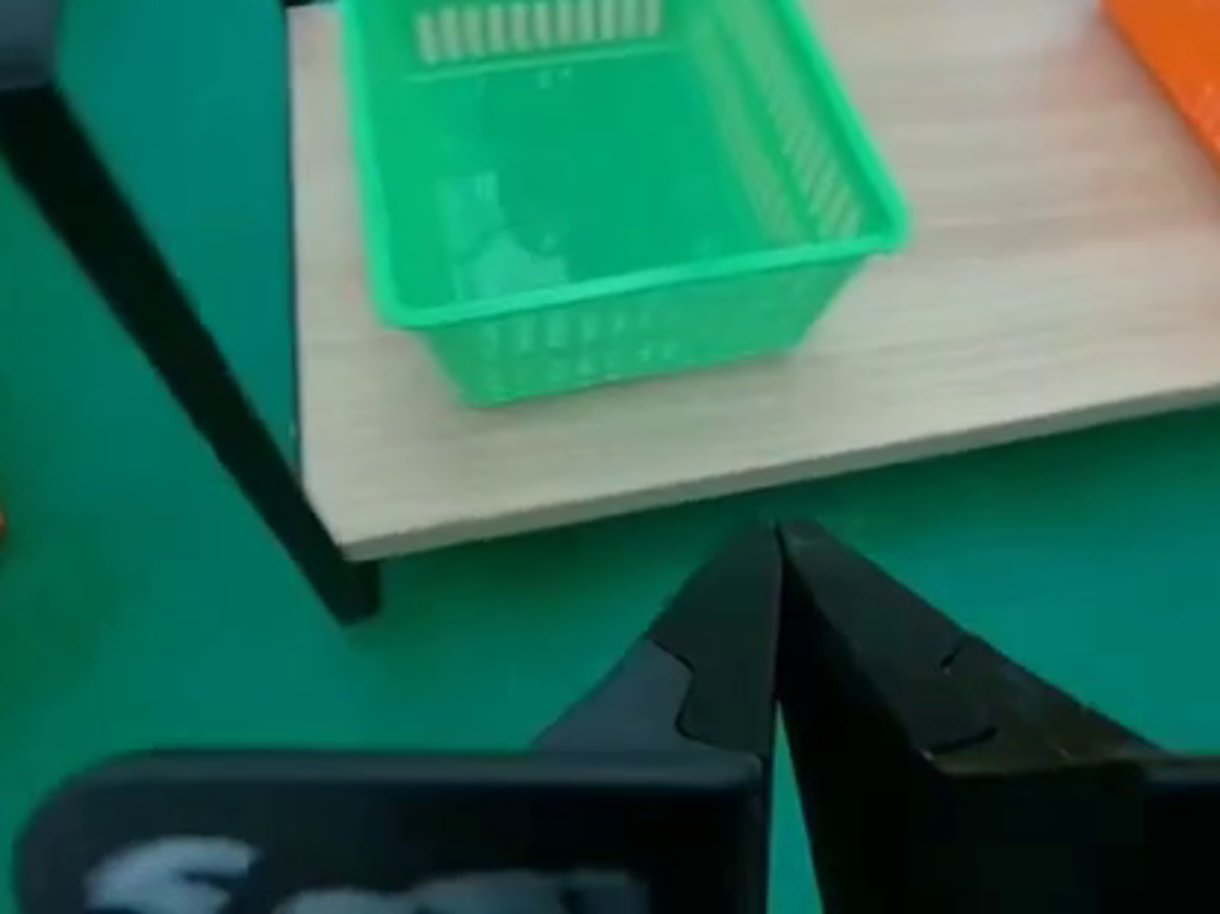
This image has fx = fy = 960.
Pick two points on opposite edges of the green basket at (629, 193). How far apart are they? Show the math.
Actual size ~ 11.2 cm
Edge pixels: (354, 150), (843, 94)
Apparent size = sqrt((843 - 354)**2 + (150 - 94)**2) = 492 px
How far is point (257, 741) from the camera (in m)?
0.236
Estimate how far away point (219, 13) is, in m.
0.374
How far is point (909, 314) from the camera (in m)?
0.272
